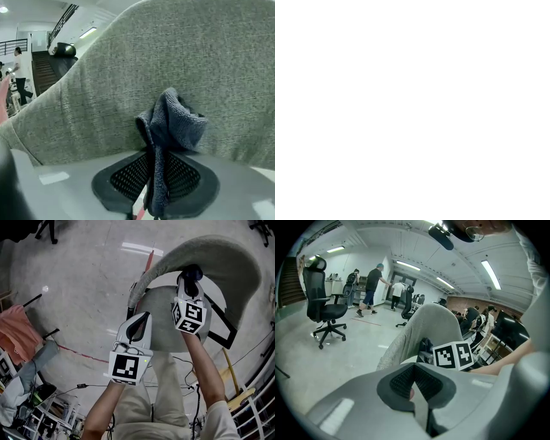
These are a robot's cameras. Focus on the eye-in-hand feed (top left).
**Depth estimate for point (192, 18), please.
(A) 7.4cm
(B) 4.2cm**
A

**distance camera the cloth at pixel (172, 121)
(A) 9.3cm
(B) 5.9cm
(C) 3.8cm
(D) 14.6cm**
A

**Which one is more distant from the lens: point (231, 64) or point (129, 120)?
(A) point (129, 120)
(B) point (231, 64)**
A

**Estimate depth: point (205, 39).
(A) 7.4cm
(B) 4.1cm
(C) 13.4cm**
A

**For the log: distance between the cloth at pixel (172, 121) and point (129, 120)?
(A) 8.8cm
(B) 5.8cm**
B

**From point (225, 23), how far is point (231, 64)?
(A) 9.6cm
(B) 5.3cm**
B

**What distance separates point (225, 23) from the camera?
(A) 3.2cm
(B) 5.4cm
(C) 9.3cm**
B

